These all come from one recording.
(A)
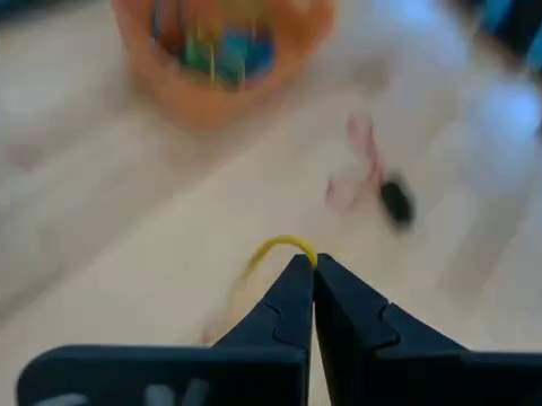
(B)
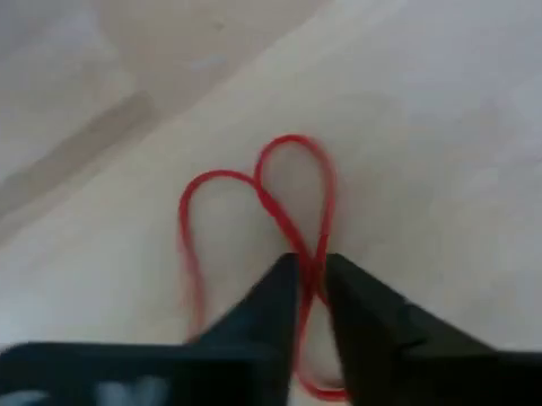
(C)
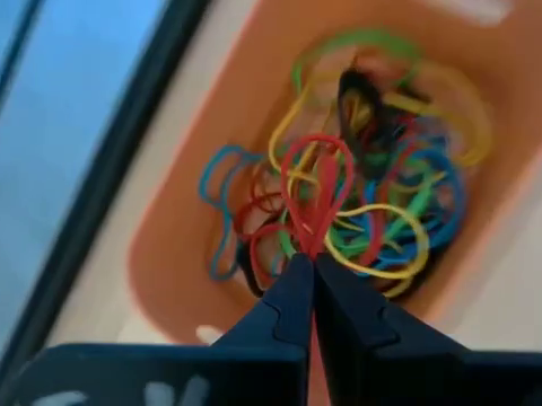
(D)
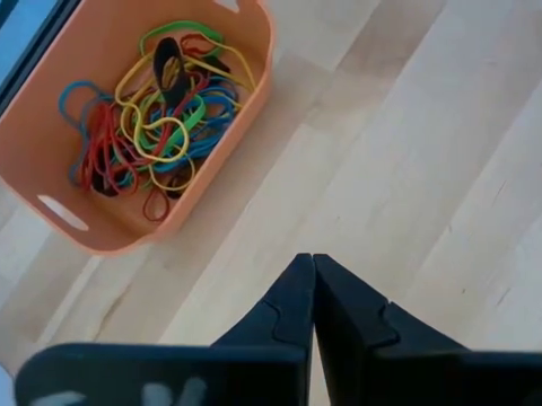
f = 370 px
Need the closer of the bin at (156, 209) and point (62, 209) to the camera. Point (62, 209).
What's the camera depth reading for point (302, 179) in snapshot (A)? 37.6 cm.
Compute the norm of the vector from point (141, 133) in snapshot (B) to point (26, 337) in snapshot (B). 7.4 cm.
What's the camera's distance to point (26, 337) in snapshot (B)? 11.3 cm.
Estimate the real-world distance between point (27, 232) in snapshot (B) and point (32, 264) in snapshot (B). 1.0 cm.
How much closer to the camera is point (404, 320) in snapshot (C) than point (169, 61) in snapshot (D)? 22.9 cm.
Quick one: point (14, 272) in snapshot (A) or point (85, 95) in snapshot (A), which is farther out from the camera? Point (85, 95) in snapshot (A).
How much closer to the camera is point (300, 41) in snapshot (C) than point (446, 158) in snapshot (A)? 24.9 cm.
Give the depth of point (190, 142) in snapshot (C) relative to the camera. 17.2 cm.
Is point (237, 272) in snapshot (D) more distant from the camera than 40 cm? No.
